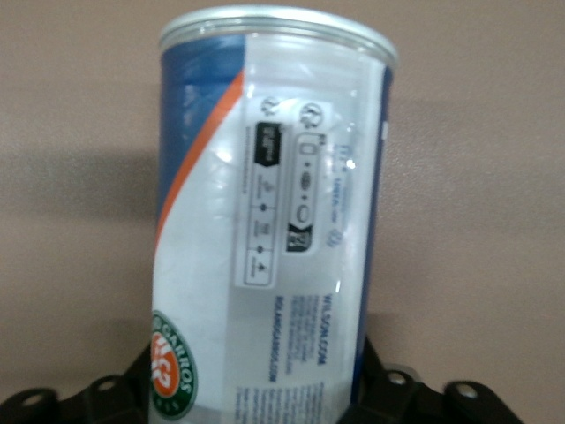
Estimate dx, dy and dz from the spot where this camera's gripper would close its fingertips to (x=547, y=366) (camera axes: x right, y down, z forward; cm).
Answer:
(13.8, 1.4, 0.0)

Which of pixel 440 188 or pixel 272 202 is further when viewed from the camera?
pixel 440 188

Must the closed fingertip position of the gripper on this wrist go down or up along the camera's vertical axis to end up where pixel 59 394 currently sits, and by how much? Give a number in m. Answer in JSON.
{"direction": "down", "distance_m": 0.028}

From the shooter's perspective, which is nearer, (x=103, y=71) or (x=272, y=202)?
(x=272, y=202)

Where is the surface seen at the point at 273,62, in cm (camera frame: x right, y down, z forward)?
(-0.3, -3.8, 8.5)

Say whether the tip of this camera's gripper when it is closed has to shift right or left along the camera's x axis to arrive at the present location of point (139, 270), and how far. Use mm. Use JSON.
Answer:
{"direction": "left", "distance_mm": 56}

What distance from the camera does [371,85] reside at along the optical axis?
9.3 centimetres

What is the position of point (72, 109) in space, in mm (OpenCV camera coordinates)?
(-94, -46, 150)

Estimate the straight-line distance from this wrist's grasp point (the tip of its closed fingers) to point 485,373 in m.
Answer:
0.11

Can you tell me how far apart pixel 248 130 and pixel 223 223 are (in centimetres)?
2.5

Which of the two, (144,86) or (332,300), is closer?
(332,300)

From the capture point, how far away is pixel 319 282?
9.7 centimetres

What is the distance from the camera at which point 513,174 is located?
154 mm

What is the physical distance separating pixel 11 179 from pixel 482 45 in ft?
0.71

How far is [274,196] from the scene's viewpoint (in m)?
0.09

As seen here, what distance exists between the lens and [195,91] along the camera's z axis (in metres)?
0.09

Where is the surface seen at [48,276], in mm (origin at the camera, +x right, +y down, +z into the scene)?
(-110, 30, 157)

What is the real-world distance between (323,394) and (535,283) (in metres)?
0.12

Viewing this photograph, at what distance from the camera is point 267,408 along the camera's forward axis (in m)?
0.10

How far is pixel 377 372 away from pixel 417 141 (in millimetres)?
97

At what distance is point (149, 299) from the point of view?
0.521ft

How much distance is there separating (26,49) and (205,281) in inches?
5.42

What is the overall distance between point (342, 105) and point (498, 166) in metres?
0.10

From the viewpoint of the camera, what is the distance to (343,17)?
146mm

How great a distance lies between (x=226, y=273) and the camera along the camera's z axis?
0.09 metres
